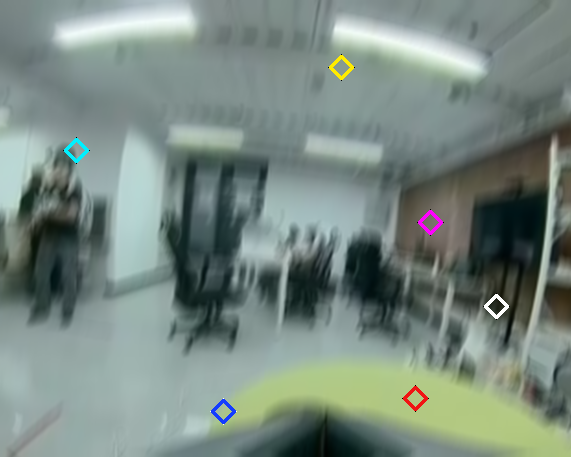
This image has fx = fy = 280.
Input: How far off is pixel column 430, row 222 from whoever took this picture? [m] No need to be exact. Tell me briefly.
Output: Roughly 5.0 m from the viewpoint.
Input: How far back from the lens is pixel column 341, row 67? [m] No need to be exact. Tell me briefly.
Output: 2.8 m.
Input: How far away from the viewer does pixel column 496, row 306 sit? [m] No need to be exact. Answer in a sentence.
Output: I'd estimate 2.3 m.
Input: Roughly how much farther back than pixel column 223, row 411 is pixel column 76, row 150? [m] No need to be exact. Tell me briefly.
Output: by 3.6 m
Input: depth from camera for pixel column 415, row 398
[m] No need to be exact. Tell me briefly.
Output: Maybe 0.5 m.
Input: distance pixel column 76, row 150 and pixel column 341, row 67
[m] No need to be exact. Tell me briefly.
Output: Just about 4.1 m.
